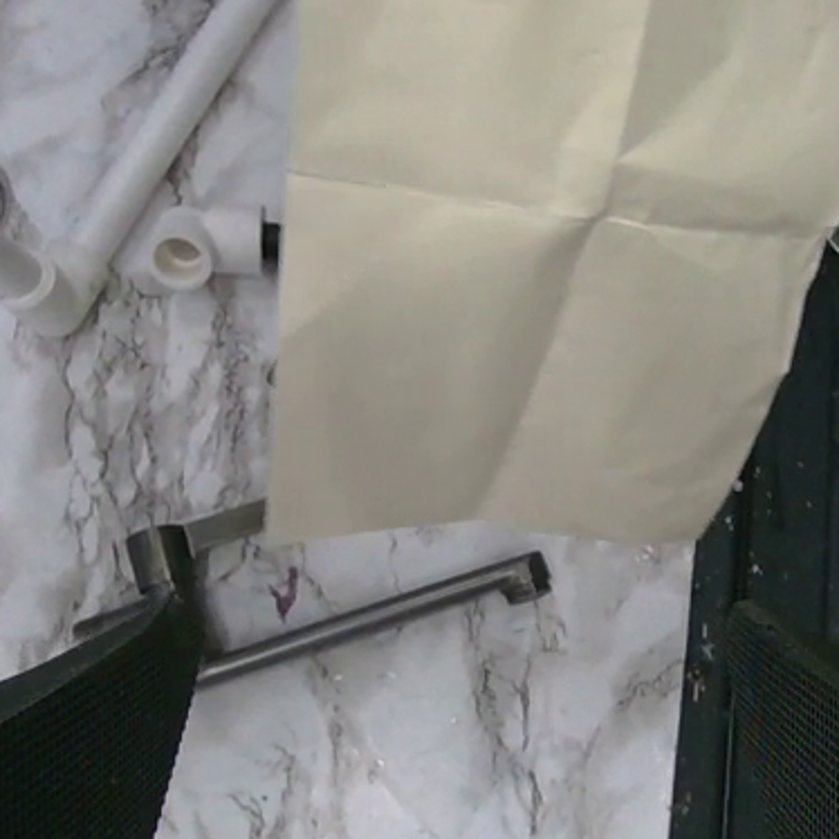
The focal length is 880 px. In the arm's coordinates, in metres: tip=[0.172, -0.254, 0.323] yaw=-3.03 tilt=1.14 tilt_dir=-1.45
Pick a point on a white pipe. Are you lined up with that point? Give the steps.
White pipe: pixel (196, 243)
Where the gripper would land if it went straight down: (500, 707)
Offset right in the image ~ -0.154 m
Offset up in the image ~ 0.230 m
Image right, in the arm's axes = (cos(yaw), sin(yaw)) = (cos(-3.03), sin(-3.03)) = (-0.994, -0.111)
Image up, in the arm's axes = (-sin(yaw), cos(yaw)) = (0.111, -0.994)
Move = offset right * image right + offset up * image up = -0.154 * (-0.994, -0.111) + 0.230 * (0.111, -0.994) = (0.179, -0.212) m
Target = tip + move = (0.172, -0.254) + (0.179, -0.212) = (0.351, -0.466) m
Length of the move = sqrt(0.179**2 + (-0.212)**2) = 0.277 m
Lined up (within 0.02 m)? 0.277 >= 0.02, so no
